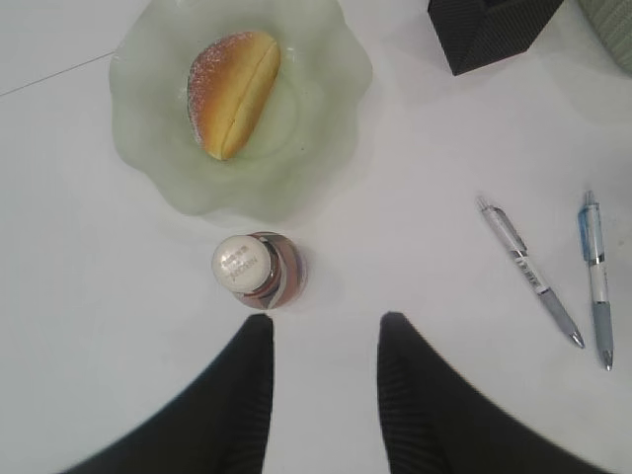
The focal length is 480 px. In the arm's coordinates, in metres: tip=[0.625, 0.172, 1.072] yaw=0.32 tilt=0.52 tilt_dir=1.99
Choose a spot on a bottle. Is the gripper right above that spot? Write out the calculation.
Bottle: at (260, 266)
Going straight down, the gripper lands at: (340, 311)
Error right in the picture ≈ -0.042 m
Error up in the picture ≈ 0.029 m
Picture right, in the arm's axes = (cos(yaw), sin(yaw)) = (cos(0.32), sin(0.32)) = (0.949, 0.315)
Picture up, in the arm's axes = (-sin(yaw), cos(yaw)) = (-0.315, 0.949)
Move = error right × picture right + error up × picture up = -0.042 × (0.949, 0.315) + 0.029 × (-0.315, 0.949) = (-0.049, 0.014) m
Goal = tip + move = (0.625, 0.172) + (-0.049, 0.014) = (0.576, 0.186) m
Distance to move = √((-0.049)² + 0.014²) = 0.051 m
Lined up (within 0.02 m)? 0.051 ≥ 0.02, so no
